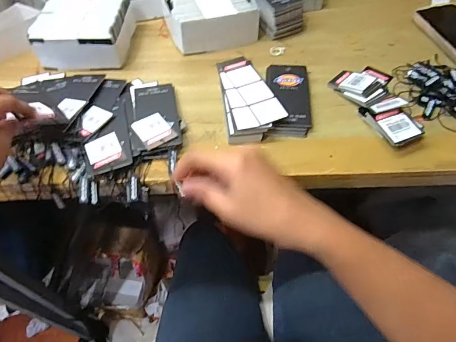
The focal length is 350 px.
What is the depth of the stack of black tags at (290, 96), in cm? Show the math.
Edges: (286, 65), (291, 136)
True span ≈ 8.8 cm
Span in pixels = √((291 − 286)² + (136 − 65)²) = 71 px
Distance from the camera = focal length × true span ÷ span in pixels = 350 × 8.8 ÷ 71 = 43.4 cm
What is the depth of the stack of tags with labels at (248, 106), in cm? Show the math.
Edges: (243, 56), (256, 142)
True span ≈ 10.6 cm
Span in pixels = √((256 − 243)² + (142 − 56)²) = 87 px
Distance from the camera = focal length × true span ÷ span in pixels = 350 × 10.6 ÷ 87 = 42.6 cm
